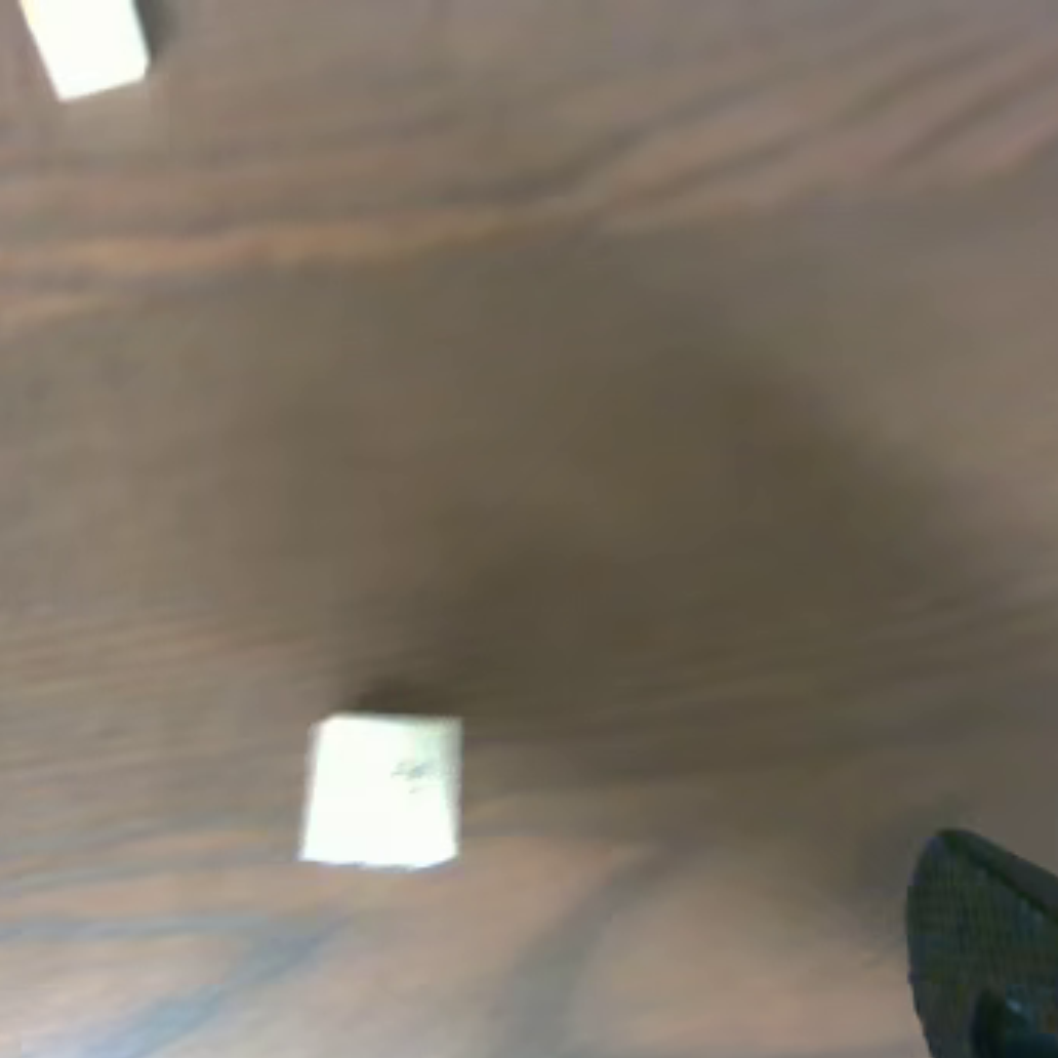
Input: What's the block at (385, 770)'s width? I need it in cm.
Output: 3.2 centimeters
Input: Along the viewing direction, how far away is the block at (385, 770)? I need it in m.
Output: 0.218 meters or so.
